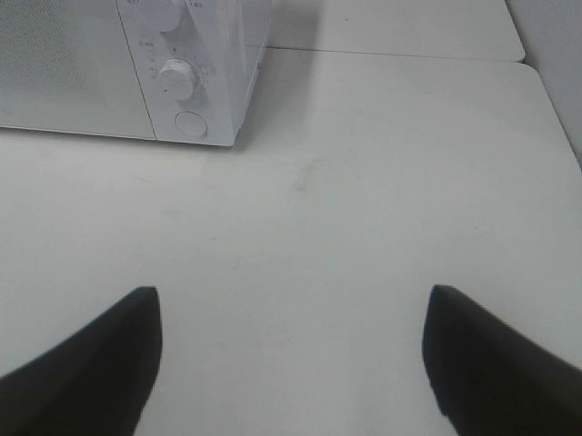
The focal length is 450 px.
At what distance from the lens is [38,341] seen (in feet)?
1.279

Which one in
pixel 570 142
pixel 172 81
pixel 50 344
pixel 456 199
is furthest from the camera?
pixel 570 142

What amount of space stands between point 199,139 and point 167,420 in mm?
295

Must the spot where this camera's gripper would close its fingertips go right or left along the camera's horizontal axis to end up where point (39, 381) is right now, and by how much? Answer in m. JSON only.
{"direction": "left", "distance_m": 0.040}

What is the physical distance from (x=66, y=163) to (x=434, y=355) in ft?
1.700

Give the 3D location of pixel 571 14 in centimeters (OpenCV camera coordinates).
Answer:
(36.0, -24.0, 58.9)

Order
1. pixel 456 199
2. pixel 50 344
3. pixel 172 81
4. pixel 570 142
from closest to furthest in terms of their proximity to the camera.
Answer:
pixel 50 344
pixel 172 81
pixel 456 199
pixel 570 142

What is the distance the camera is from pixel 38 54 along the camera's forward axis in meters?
0.463

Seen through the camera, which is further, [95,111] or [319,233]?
[95,111]

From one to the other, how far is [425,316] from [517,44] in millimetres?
513

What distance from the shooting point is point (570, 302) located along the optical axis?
0.413 m

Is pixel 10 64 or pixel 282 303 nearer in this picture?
pixel 282 303

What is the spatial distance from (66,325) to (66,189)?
0.169m

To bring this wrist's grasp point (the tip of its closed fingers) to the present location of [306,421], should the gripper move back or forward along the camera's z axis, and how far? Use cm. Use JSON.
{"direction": "forward", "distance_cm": 22.6}

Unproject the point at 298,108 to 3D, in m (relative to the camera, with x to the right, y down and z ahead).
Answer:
(0.010, -0.121, 0.599)

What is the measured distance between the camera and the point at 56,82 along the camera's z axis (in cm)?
48.6

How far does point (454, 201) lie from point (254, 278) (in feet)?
0.764

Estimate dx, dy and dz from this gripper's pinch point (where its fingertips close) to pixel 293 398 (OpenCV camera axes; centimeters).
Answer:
(0.1, 12.4, 23.7)

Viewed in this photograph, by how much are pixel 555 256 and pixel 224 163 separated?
36.0 cm

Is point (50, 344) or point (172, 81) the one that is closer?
point (50, 344)

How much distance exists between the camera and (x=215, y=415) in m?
0.350

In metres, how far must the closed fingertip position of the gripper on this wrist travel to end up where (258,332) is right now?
0.286

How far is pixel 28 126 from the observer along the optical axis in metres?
0.540

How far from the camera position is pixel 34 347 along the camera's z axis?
0.386 meters

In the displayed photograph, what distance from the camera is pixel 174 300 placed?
16.29 inches

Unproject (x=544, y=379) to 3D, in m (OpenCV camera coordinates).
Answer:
(0.043, 0.030, 0.078)

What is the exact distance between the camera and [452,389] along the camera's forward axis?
0.345 feet
